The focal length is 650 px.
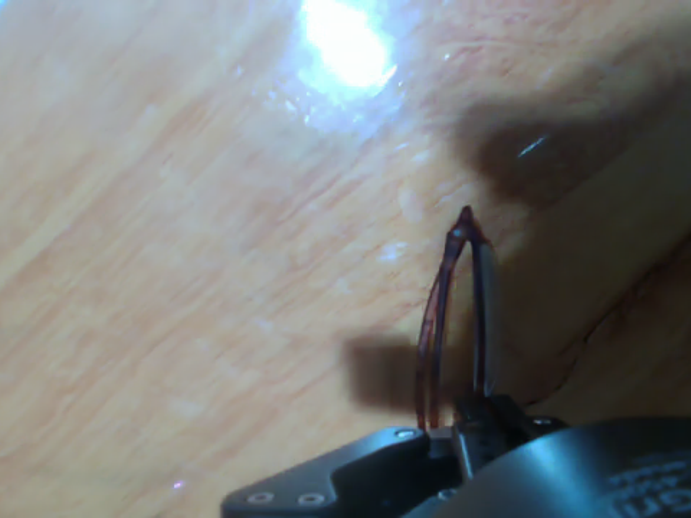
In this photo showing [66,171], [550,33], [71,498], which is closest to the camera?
[550,33]

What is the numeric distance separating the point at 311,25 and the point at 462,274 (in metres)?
0.10

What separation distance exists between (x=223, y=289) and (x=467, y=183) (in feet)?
0.31

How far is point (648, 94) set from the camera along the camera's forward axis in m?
0.21

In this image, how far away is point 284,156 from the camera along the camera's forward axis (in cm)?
22.2

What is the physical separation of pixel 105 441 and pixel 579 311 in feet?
0.61

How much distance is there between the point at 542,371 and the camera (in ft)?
0.77

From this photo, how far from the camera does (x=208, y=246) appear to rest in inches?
9.18

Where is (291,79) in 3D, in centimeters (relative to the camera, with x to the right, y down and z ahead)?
(-1.8, -5.9, 21.6)

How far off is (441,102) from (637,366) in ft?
0.38

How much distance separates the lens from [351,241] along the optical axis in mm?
228

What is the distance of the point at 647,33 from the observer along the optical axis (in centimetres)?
20.3

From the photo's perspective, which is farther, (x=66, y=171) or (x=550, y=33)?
(x=66, y=171)

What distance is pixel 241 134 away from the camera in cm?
22.2

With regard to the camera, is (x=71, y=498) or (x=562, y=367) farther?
(x=71, y=498)

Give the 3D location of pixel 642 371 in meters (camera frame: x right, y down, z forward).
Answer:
(0.107, 0.040, 0.230)

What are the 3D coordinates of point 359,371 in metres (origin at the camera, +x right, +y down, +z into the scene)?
(0.005, 0.042, 0.240)

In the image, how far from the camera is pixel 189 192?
9.00 inches

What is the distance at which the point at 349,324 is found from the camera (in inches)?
9.29

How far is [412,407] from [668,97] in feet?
0.45

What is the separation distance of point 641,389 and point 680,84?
4.18 inches

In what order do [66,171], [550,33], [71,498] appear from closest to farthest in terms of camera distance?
[550,33] → [66,171] → [71,498]

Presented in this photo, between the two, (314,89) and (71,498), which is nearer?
(314,89)
